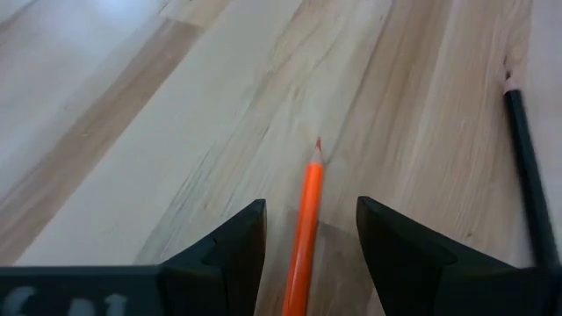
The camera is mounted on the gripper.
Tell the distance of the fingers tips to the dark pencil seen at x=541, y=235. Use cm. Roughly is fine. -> Approximately 9 cm.
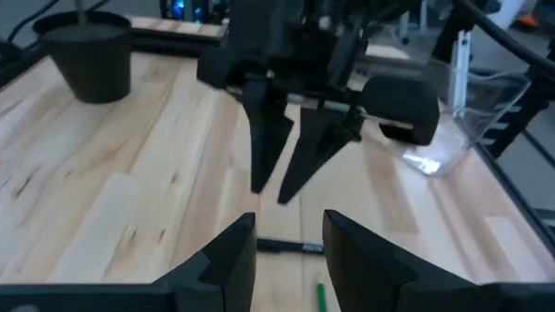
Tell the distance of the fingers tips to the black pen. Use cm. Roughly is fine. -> Approximately 19 cm.
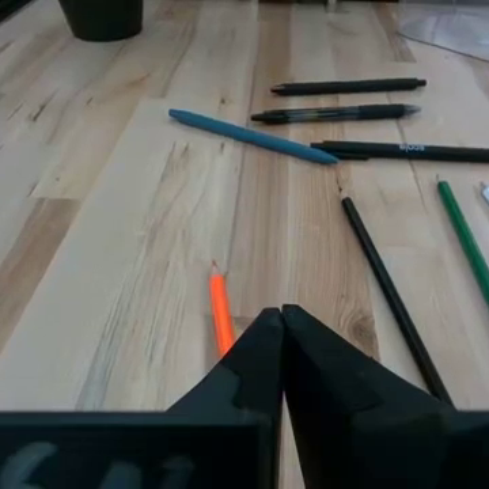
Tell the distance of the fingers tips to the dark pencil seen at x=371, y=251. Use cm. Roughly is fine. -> Approximately 15 cm.
